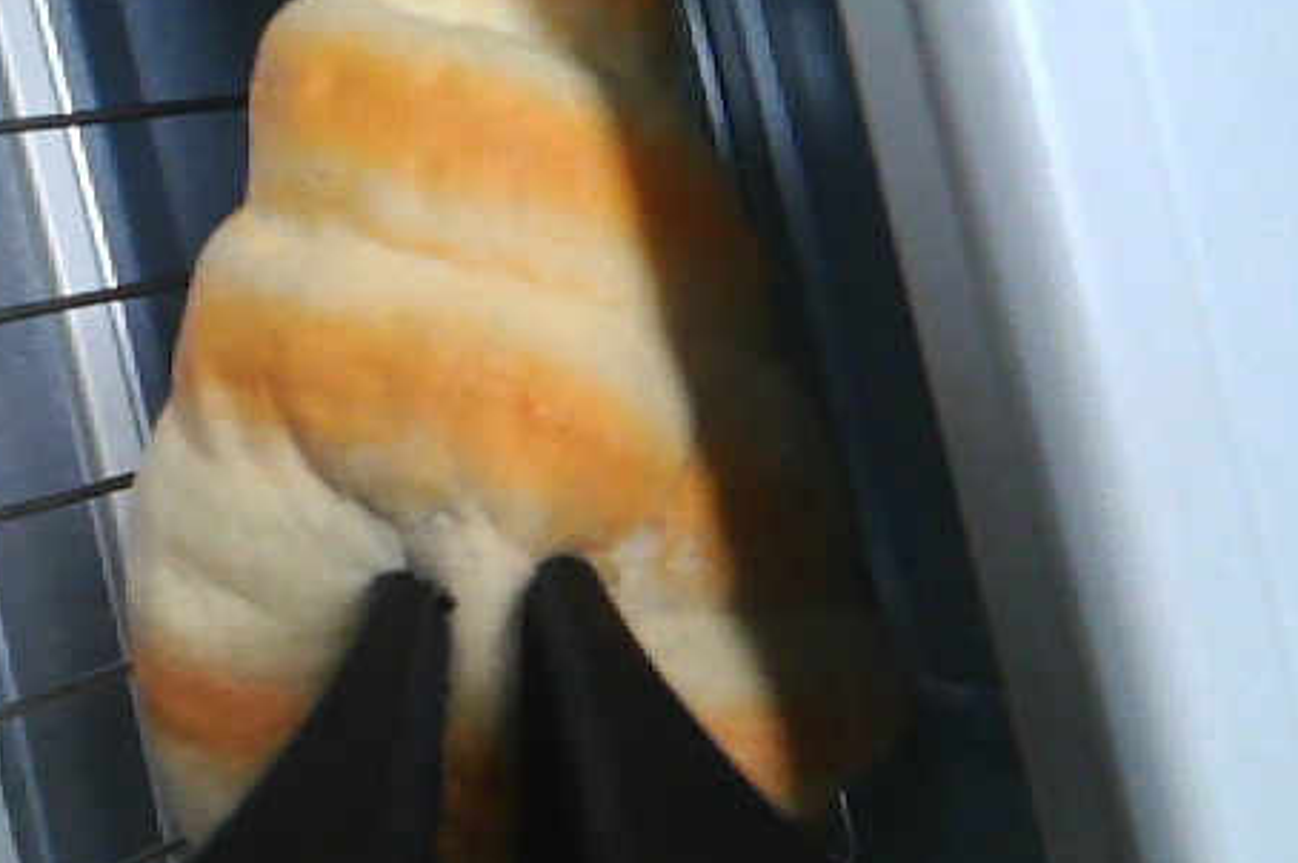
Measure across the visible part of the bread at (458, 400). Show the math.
Real size ≈ 5.7 cm
Edge pixels: (141, 512), (764, 293)
Size in pixels = sqrt((764 - 141)^2 + (512 - 293)^2) = 660 px
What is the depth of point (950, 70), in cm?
9.1
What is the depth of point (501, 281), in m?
0.113
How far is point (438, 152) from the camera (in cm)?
11.5
